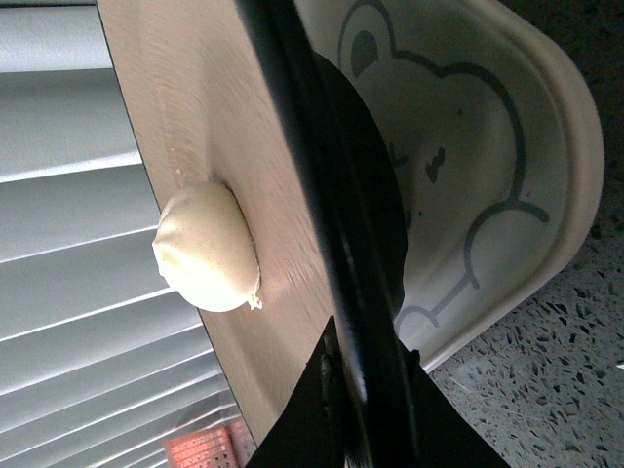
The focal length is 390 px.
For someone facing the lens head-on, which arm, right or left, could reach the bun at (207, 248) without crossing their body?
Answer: Right.
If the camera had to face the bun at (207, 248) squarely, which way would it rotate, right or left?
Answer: Left.
